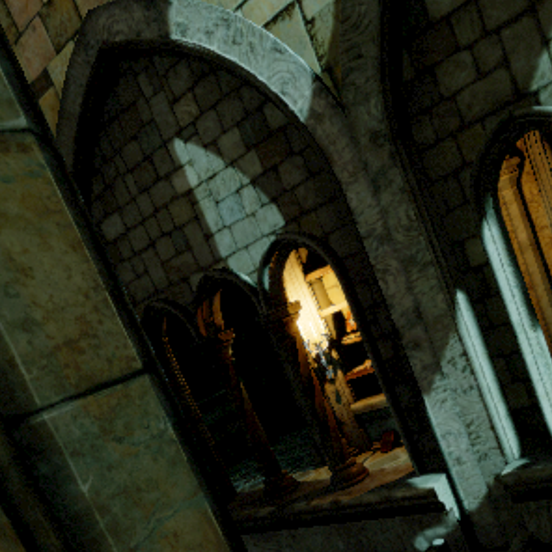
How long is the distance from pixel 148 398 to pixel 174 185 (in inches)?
169

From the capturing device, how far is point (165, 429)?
2.13m

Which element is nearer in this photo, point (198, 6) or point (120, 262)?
point (198, 6)

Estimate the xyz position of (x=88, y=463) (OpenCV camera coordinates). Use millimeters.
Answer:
(-574, 595, 1900)

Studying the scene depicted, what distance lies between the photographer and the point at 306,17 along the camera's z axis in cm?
491

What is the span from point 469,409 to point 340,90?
262 cm

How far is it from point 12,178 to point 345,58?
3149 millimetres

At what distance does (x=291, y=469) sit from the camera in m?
10.3

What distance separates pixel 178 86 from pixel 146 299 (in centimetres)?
218

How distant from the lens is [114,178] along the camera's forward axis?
264 inches

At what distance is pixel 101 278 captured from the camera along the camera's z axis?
2.20 meters

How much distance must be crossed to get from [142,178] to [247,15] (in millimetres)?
1937

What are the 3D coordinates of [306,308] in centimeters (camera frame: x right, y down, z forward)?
(53, 57, 956)

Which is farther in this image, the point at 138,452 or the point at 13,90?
the point at 13,90

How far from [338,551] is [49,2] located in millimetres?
5871

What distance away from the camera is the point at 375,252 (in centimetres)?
480

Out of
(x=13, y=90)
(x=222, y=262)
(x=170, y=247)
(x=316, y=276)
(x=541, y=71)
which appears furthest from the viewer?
(x=316, y=276)

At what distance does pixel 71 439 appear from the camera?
6.23ft

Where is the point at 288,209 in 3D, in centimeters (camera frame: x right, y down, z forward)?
(14, -52, 542)

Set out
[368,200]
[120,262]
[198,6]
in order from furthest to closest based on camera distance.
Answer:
[120,262]
[198,6]
[368,200]

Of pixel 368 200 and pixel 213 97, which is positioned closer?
pixel 368 200

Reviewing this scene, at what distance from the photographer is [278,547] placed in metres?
6.06

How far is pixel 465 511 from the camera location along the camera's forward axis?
4.64 m
